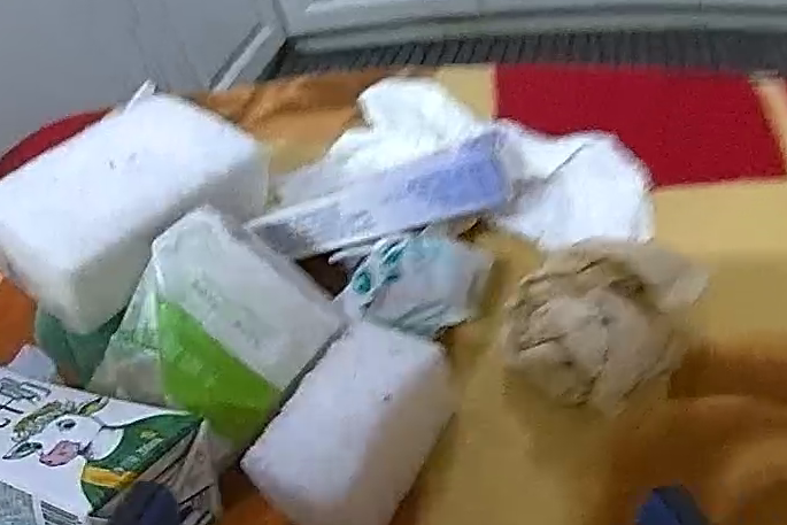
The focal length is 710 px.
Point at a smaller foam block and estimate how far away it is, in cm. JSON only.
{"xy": [346, 445], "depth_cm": 17.5}
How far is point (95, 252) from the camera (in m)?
0.191
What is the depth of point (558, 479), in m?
0.194
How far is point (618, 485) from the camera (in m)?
0.187
